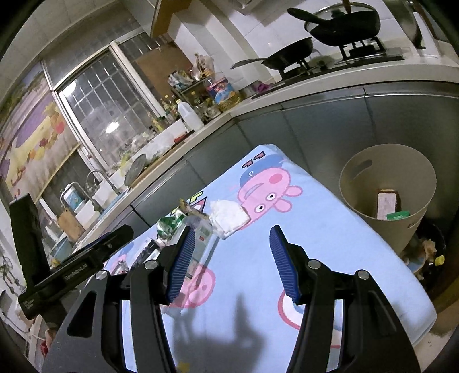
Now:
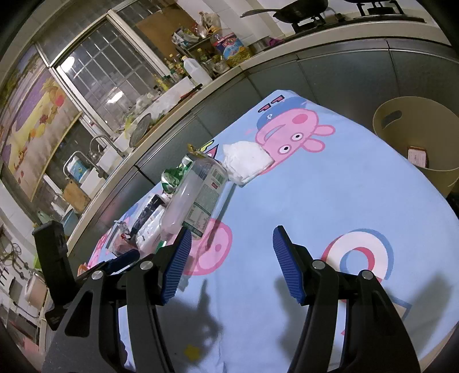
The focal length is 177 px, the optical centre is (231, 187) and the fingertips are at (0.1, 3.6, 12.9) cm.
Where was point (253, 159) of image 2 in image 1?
[234, 216]
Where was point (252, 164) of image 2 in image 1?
[233, 221]
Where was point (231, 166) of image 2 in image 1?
[216, 221]
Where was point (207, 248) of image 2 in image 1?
[196, 287]
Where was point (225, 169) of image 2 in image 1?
[211, 224]
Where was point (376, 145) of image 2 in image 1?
[334, 206]
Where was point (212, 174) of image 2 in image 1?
[200, 229]
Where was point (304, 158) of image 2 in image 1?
[274, 217]
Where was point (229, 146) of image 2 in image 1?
[215, 203]
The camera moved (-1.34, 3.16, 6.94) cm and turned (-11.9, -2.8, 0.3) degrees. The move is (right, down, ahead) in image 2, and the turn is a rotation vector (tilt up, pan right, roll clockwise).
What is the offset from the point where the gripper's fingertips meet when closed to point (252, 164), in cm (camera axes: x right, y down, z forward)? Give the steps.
In image 1: (233, 221)
Lens distortion: small
Corrected for the turn = (233, 221) rotated by (11.9, 2.8, -0.3) degrees = (242, 184)
Parallax in y = 184 - 164 = 20 px
Pixels from centre = 184 - 187 = -3 px
Depth = (focal length × move down - pixels from centre × move ahead) / parallax = (177 × 3.16 - (-3) × 6.94) / 20 = (559.32 - (-20.82)) / 20 = 580.14 / 20 = 29.0 cm
Right of the camera = (x - centre x) × depth / focal length = (252 - 231) × 29.0 / 177 = 3.4 cm
Down from the camera = (y - centre y) × depth / focal length = (164 - 187) × 29.0 / 177 = -3.8 cm
From the fingertips = (right, down, depth) - fingertips = (3.4, -3.8, 29.0) - (0.1, 3.6, 12.9) = (3.3, -7.4, 16.1) cm
Between the fingers? no
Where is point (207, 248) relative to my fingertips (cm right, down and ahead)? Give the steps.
In image 1: (196, 287)
Lens distortion: too large to triangulate
Estimated depth ≈ 24.6 cm
Right of the camera ≈ -3.4 cm
Down from the camera ≈ 8.9 cm
From the fingertips = (right, down, depth) - fingertips = (-3.4, 8.9, 24.6) - (0.1, 3.6, 12.9) = (-3.5, 5.3, 11.7) cm
Between the fingers? no
